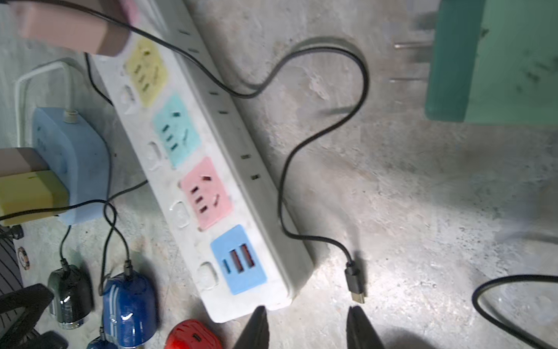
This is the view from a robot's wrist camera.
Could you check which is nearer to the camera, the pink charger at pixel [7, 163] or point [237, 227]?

point [237, 227]

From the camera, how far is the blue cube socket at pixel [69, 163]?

roughly 10.3 in

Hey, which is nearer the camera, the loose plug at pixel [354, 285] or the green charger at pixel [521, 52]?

the green charger

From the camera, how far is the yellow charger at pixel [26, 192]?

roughly 10.0 in

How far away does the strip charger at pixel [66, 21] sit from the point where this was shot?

roughly 5.9 in

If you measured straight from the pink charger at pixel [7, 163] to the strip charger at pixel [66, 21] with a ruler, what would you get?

roughly 7.5 in

